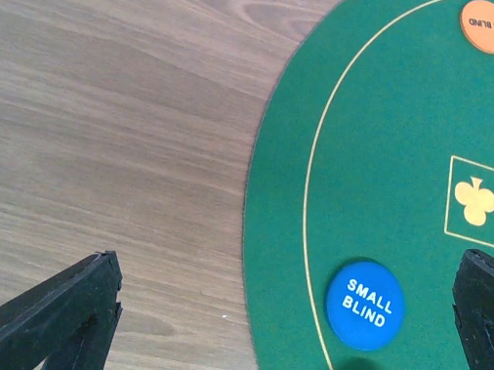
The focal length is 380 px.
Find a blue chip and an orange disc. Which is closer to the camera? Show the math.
Blue chip: pixel (365, 306), depth ≈ 22.1 cm
Orange disc: pixel (486, 25), depth ≈ 31.1 cm
Depths: 22.1 < 31.1
Closer to the camera: blue chip
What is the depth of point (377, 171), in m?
0.253
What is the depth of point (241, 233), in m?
0.224
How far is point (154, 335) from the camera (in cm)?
19.9
